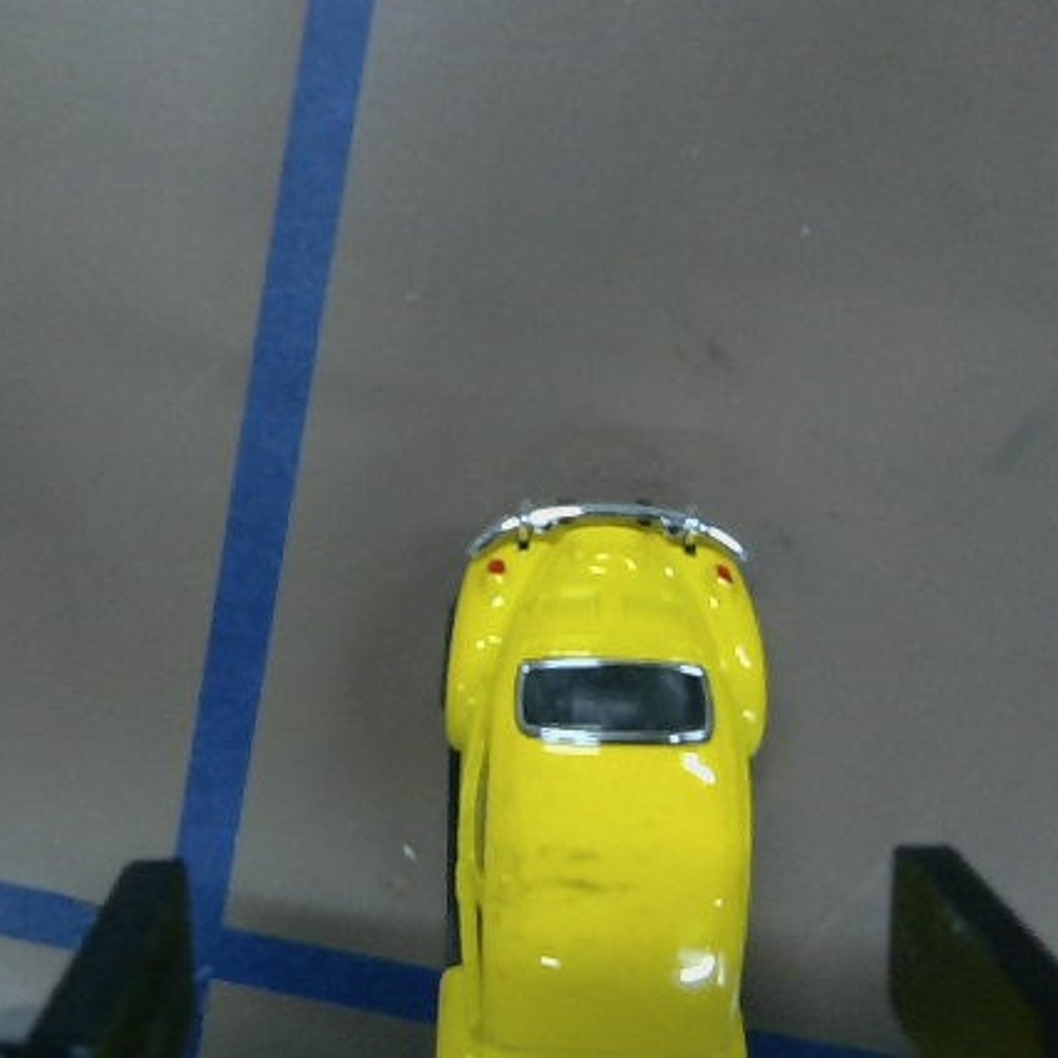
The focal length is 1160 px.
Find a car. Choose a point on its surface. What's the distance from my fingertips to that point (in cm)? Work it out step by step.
Where the fingertips would meet: at (532, 878), depth ≈ 16.0 cm
Car: at (604, 686), depth ≈ 15.6 cm
Ahead = object depth - fingertip depth = 15.6 - 16.0 = -0.4 cm
Right of the fingertips ≈ 1.0 cm
Down from the fingertips ≈ -2.7 cm
Straight-line distance = sqrt(ahead^2 + right^2 + down^2) = sqrt((-0.4)^2 + 1.0^2 + (-2.7)^2) = 2.9 cm
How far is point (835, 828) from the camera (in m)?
0.187
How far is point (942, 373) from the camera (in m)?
0.177
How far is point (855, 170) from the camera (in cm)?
17.4
